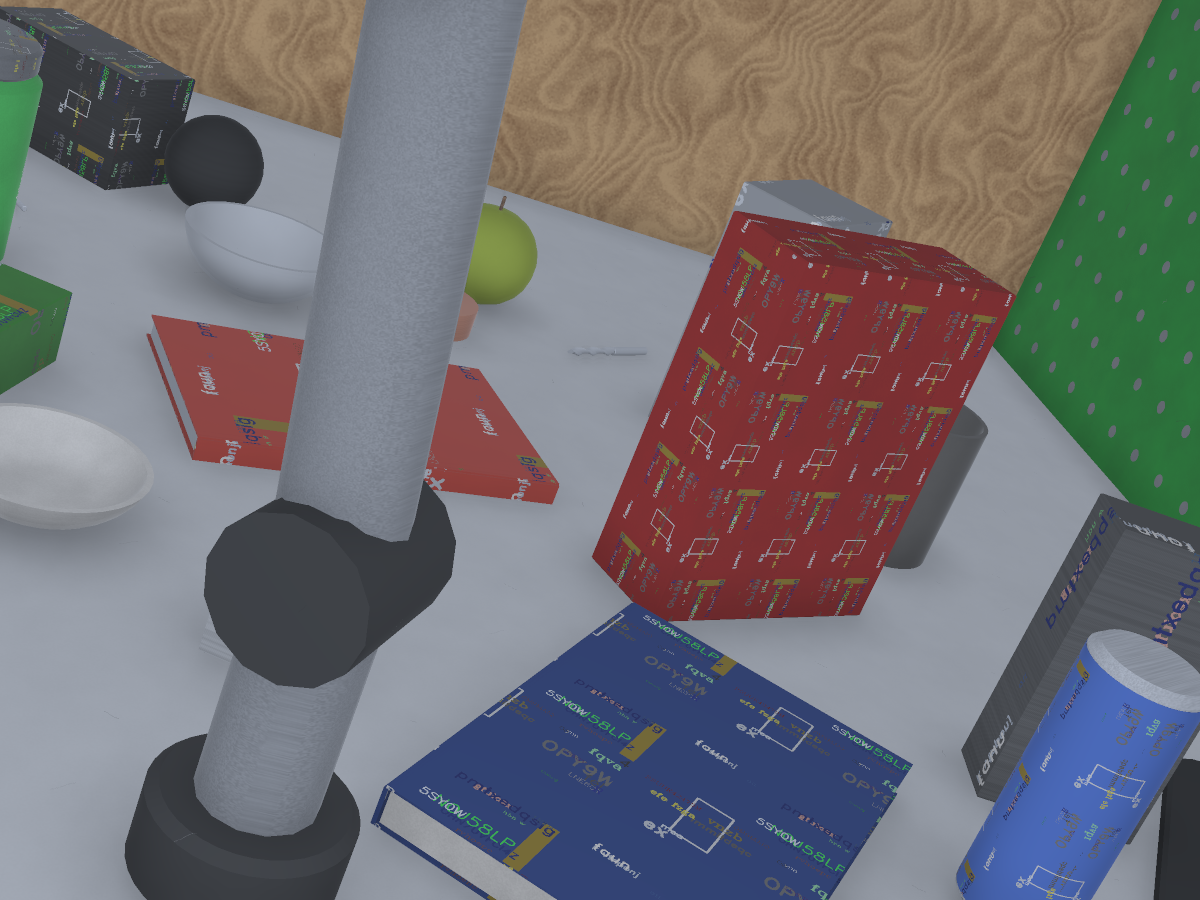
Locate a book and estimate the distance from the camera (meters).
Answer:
(645, 781), 0.667 meters

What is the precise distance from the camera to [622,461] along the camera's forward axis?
3.284 feet

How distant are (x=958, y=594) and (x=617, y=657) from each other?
0.33 metres

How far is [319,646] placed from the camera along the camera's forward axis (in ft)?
1.59

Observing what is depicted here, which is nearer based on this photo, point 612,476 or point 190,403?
point 190,403

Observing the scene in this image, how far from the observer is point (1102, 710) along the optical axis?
2.129ft

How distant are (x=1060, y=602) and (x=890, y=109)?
78.6cm

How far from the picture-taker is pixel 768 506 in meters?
0.83

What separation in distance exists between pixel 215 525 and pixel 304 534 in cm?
30.0

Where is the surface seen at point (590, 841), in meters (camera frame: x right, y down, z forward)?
(-0.004, 0.148, 0.618)

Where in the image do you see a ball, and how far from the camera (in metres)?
(213, 161), 1.086 metres

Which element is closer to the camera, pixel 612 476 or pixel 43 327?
pixel 43 327

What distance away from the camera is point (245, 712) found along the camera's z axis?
0.51 m

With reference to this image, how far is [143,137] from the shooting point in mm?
1103

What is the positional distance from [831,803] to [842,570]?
21.2 centimetres

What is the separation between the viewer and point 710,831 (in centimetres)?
65.2

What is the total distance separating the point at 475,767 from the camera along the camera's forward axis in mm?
634

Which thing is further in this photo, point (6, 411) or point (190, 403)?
point (190, 403)

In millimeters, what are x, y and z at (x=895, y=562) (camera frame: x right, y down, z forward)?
(181, 69, 1002)
